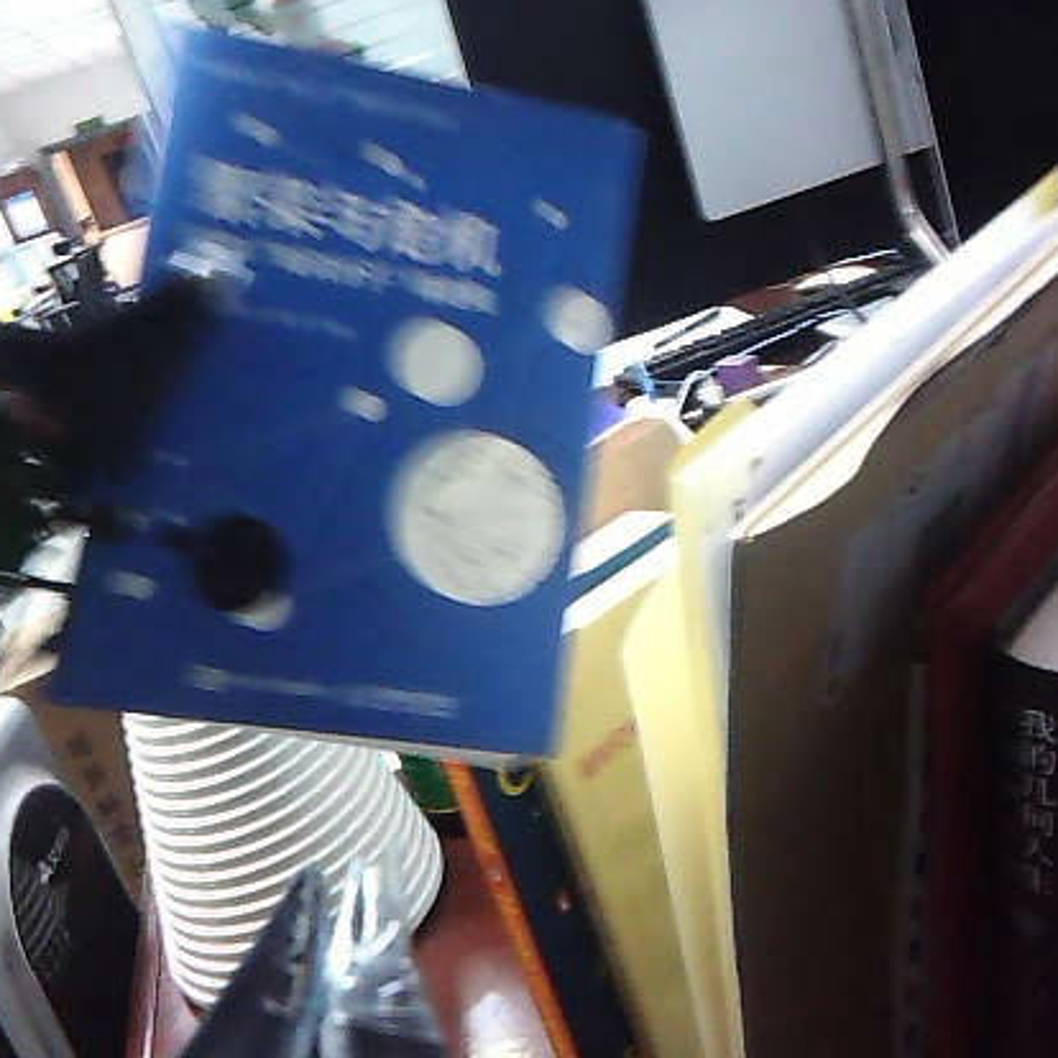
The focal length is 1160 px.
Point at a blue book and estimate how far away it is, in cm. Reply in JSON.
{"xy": [348, 497], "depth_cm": 38.1}
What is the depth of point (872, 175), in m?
1.118
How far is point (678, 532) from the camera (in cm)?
27.8
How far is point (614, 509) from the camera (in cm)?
51.8
